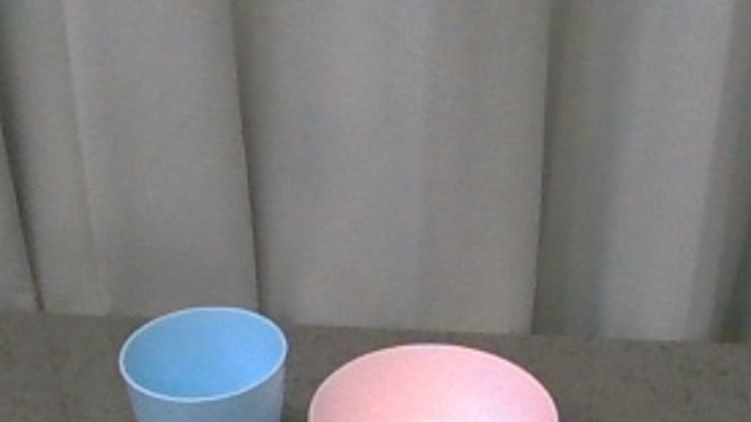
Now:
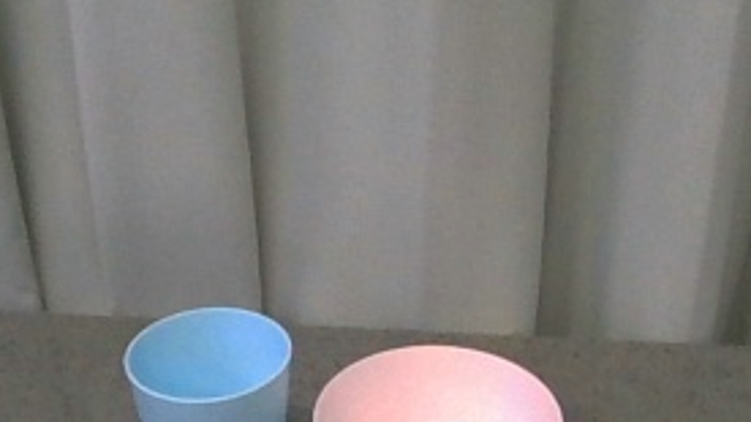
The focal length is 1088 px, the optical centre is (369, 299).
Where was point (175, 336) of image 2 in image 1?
[170, 335]
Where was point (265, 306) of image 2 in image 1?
[261, 305]
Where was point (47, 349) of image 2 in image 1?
[43, 349]
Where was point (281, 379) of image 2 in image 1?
[276, 378]
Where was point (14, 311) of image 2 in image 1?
[11, 311]
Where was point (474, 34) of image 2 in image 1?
[469, 32]
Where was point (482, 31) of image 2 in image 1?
[477, 29]
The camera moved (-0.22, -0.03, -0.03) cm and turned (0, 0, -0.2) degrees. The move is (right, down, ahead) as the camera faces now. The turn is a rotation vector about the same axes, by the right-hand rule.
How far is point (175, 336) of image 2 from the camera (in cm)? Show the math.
In image 1: (170, 335)
Lens distortion: small
Without the rotation = (170, 335) rotated by (0, 0, 0.2) degrees = (170, 334)
Shift in x = 170 − 175 = -5 px, too small to triangulate
Estimated depth ≈ 53.1 cm
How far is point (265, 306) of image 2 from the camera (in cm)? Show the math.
In image 1: (261, 305)
Lens distortion: small
Without the rotation = (261, 305) rotated by (0, 0, 0.2) degrees = (261, 305)
Shift in x = 261 − 265 = -4 px, too small to triangulate
Estimated depth ≈ 69.6 cm
